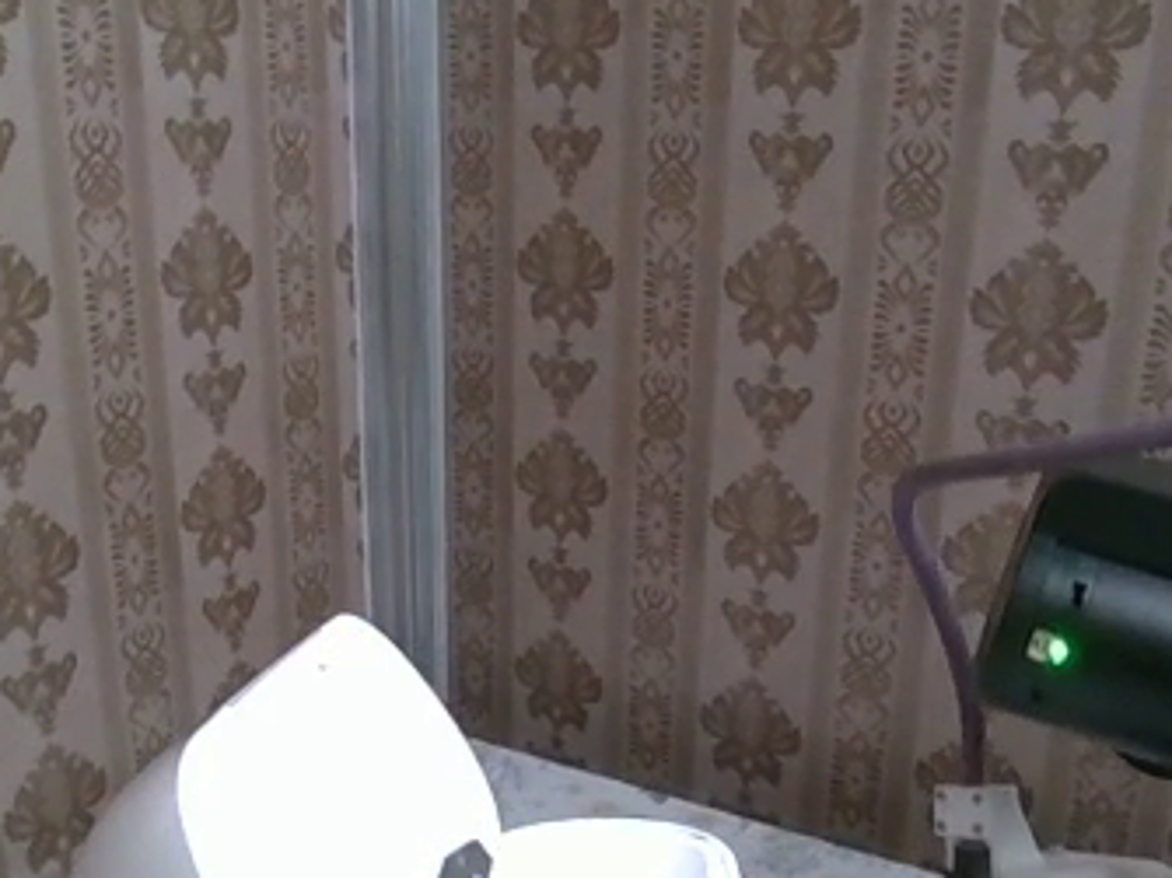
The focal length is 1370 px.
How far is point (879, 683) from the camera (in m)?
0.795
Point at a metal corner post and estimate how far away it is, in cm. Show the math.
Location: (397, 19)
Endpoints: (358, 234), (442, 233)
Span in the image = √((442 - 358)² + (234 - 233)²) = 84 px
True span ≈ 5.3 cm
Depth = focal length · true span / span in the image = 1370 · 5.3 / 84 = 86.4 cm
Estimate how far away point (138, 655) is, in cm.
77.7
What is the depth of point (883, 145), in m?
0.707
